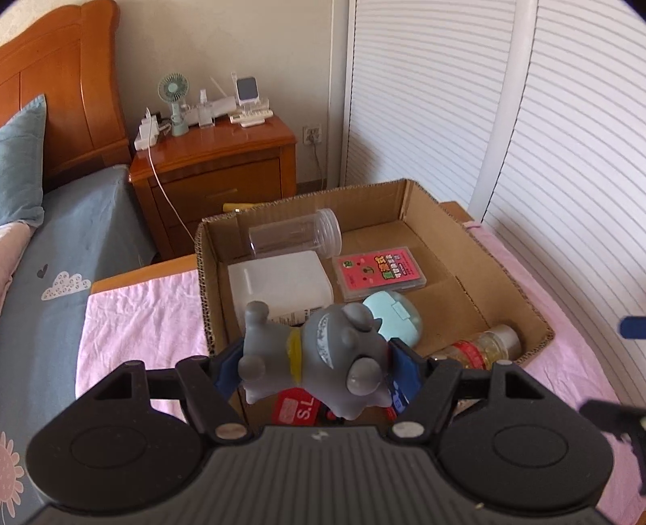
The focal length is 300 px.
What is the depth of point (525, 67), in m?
0.355
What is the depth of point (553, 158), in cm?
38.8
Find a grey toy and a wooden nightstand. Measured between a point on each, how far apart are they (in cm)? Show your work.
Grey toy: at (337, 356), depth ≈ 11.5 cm
Wooden nightstand: at (207, 168), depth ≈ 73.5 cm
Difference across the image ≈ 43.5 cm
Depth difference = 73.5 − 11.5 = 62.0 cm
Distance = √(difference across the image² + depth difference²) = √(43.5² + 62.0²) = 75.7 cm
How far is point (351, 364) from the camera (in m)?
0.116
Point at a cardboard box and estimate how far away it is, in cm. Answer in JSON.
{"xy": [469, 294], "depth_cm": 28.6}
